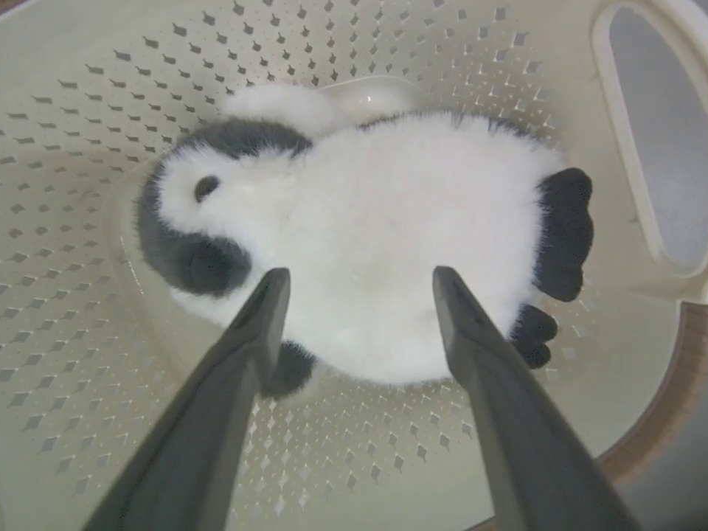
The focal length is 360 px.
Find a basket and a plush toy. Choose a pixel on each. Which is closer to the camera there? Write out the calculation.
Basket: at (34, 222), depth ~ 18.7 cm
Plush toy: at (372, 228), depth ~ 14.4 cm
Comparison: 14.4 < 18.7
Closer: plush toy
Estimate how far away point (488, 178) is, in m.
0.143
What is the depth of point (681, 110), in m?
0.268
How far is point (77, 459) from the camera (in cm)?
17.3
